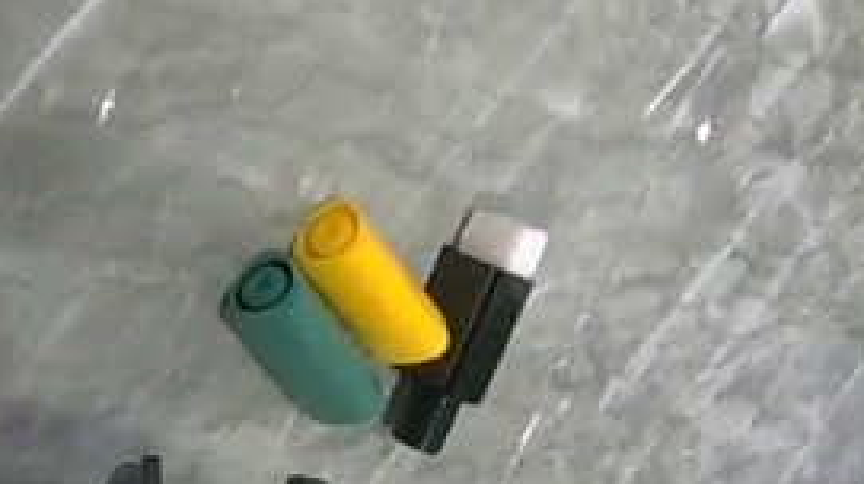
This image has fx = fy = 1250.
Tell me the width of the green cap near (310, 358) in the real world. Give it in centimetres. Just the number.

1.3

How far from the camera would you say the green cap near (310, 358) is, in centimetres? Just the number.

18.2

